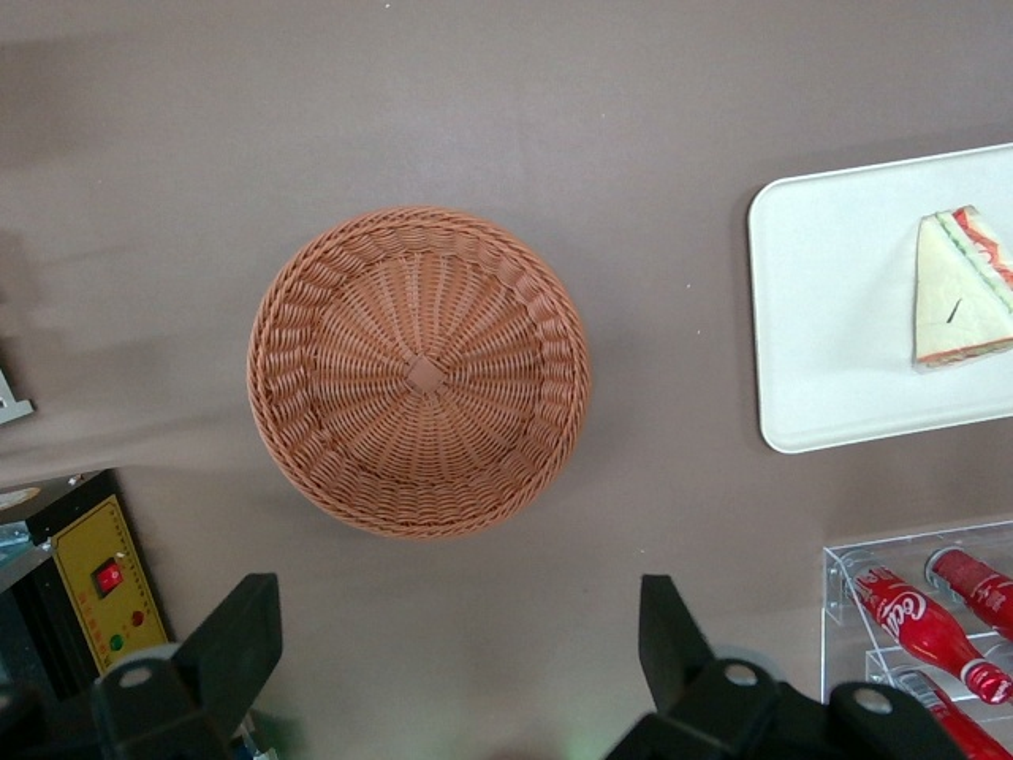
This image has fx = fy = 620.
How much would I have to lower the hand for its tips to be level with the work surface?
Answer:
~16.7 inches
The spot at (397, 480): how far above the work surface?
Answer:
~0.6 inches
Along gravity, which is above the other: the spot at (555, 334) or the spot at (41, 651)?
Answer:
the spot at (41, 651)
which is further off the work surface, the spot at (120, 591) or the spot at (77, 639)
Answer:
the spot at (77, 639)
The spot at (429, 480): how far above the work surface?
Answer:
~0.6 inches
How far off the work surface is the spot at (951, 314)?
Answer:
~1.9 inches
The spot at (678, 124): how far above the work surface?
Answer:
~0.0 inches
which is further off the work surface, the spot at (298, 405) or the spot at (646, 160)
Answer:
the spot at (298, 405)
